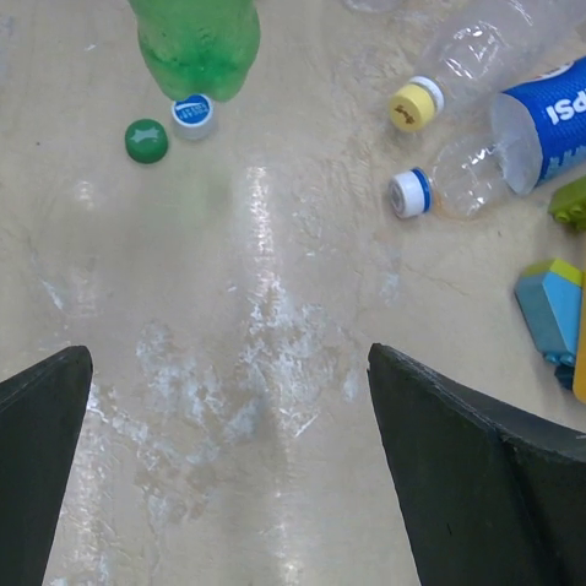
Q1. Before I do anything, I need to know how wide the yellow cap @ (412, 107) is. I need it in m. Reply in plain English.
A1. For the yellow cap @ (412, 107), the width is 0.030 m.

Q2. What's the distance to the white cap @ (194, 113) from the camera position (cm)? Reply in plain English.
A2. The distance from the camera to the white cap @ (194, 113) is 33.5 cm.

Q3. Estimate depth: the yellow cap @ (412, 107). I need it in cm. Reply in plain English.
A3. The estimated depth of the yellow cap @ (412, 107) from the camera is 31.1 cm.

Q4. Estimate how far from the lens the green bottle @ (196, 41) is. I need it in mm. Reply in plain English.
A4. The green bottle @ (196, 41) lies at roughly 207 mm from the camera.

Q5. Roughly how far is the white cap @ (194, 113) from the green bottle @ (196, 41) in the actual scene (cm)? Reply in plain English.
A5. The straight-line distance between the white cap @ (194, 113) and the green bottle @ (196, 41) is 13.0 cm.

